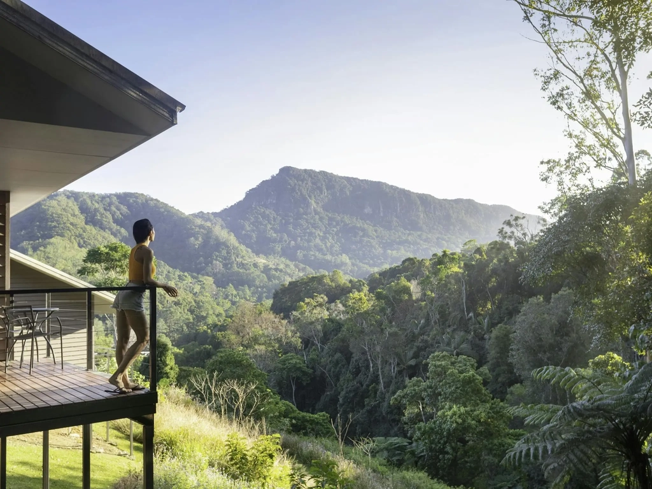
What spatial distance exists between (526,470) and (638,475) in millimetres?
13747

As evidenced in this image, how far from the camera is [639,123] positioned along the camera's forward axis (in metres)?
7.55

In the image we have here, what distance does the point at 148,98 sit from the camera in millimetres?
4523

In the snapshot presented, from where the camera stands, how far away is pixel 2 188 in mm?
7066

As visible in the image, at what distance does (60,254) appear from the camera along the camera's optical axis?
1742 inches

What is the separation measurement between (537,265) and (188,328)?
4115cm

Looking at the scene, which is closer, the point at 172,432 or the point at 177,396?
the point at 172,432

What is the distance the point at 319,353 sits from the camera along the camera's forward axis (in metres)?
38.6

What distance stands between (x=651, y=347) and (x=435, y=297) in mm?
28675

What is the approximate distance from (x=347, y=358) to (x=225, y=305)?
23.0 metres

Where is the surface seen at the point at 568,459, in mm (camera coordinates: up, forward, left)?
(-3002, 7082, -3385)

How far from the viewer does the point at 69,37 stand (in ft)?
14.0

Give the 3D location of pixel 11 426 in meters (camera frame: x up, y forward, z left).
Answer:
(-1.43, 3.97, 2.46)

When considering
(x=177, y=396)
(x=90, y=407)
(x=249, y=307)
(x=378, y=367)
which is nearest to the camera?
(x=90, y=407)

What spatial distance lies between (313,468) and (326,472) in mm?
206

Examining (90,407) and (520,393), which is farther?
(520,393)

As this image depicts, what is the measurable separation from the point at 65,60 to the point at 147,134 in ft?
3.00

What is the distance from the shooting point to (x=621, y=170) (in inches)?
562

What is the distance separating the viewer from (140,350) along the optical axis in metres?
4.30

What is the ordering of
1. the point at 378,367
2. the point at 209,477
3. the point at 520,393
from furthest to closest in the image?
the point at 378,367 > the point at 520,393 > the point at 209,477

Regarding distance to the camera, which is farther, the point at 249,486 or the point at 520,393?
the point at 520,393

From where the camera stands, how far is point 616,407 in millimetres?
6914

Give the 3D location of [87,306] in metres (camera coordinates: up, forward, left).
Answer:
(-0.67, 5.50, 2.59)
